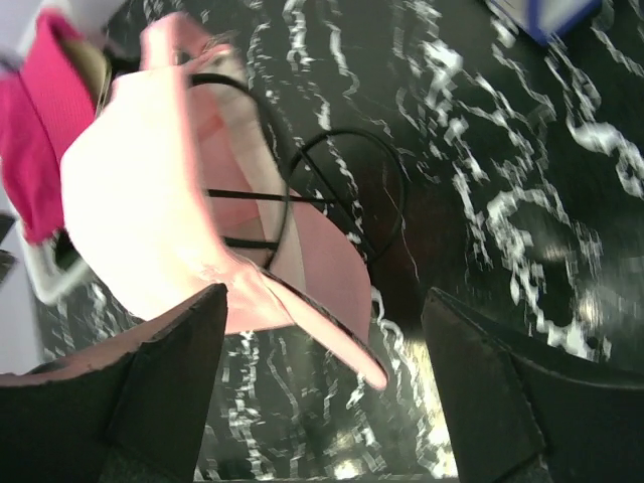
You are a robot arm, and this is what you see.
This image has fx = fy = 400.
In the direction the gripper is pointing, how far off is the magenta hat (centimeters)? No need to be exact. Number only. 30
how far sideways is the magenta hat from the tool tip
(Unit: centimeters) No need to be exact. left 29
